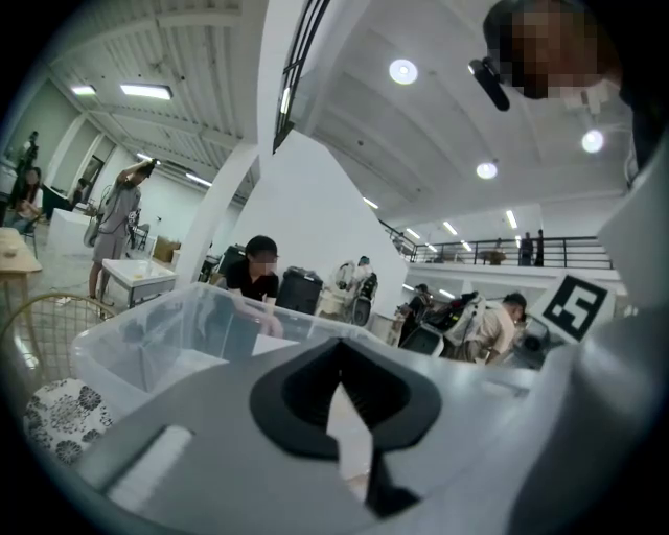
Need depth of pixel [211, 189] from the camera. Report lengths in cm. 148.6
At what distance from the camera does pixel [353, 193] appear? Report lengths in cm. 333.6
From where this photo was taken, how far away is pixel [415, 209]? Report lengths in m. 7.050
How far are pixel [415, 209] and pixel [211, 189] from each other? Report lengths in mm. 7890
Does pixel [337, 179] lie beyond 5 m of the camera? nope
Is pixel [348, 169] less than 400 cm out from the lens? nope
